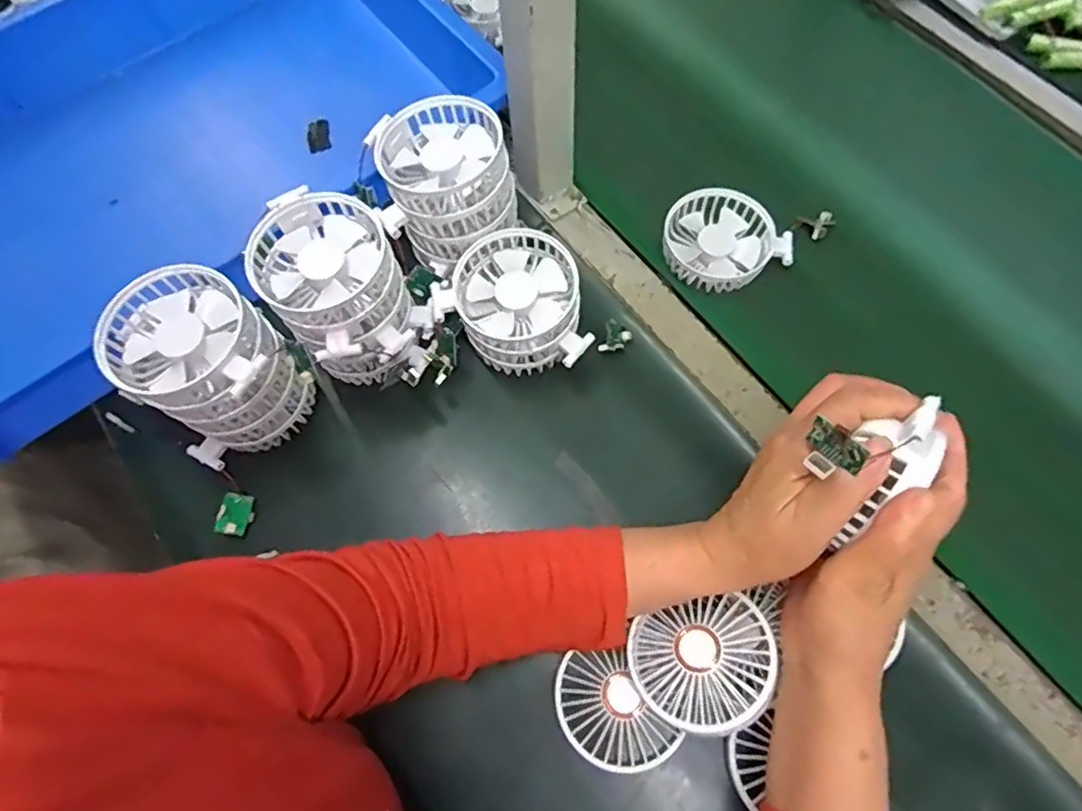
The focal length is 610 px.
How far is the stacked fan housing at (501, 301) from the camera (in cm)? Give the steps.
Edge pixels: (467, 249), (581, 357)
Real size ≈ 12.2 cm
Size in pixels = sqrt((581 - 467)^2 + (357 - 249)^2) = 157 px
Distance from the camera = focal length * real size / size in pixels = 610 * 12.2 / 157 = 47.4 cm
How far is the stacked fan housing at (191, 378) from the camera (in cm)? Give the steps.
Edge pixels: (127, 284), (290, 439)
Real size ≈ 16.2 cm
Size in pixels = sqrt((290 - 127)^2 + (439 - 284)^2) = 225 px
Distance from the camera = focal length * real size / size in pixels = 610 * 16.2 / 225 = 43.9 cm
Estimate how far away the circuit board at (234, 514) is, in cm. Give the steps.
Edge pixels: (241, 493), (231, 537)
Real size ≈ 3.4 cm
Size in pixels = sqrt((241 - 231)^2 + (537 - 493)^2) = 45 px
Distance from the camera = focal length * real size / size in pixels = 610 * 3.4 / 45 = 46.1 cm
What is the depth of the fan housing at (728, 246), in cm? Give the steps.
Edge pixels: (662, 240), (792, 240)
Real size ≈ 11.2 cm
Size in pixels = 792 - 662 = 130 px
Distance from the camera = focal length * real size / size in pixels = 610 * 11.2 / 130 = 52.6 cm
